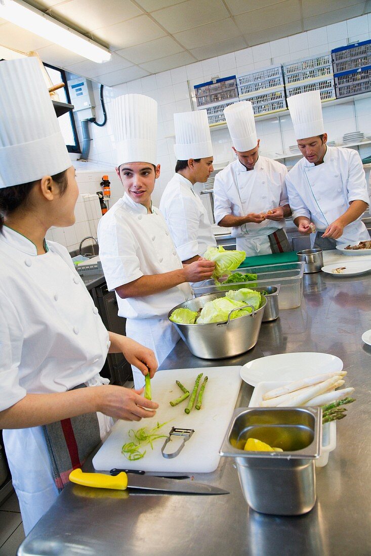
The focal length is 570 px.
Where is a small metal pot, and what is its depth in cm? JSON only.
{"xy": [277, 467], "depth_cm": 95.9}
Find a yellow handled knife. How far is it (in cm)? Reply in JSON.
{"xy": [142, 483], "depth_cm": 113.1}
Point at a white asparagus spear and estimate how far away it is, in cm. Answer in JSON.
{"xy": [294, 394], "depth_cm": 119.8}
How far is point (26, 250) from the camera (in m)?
1.326
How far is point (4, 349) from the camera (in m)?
1.172
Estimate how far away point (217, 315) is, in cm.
163.2
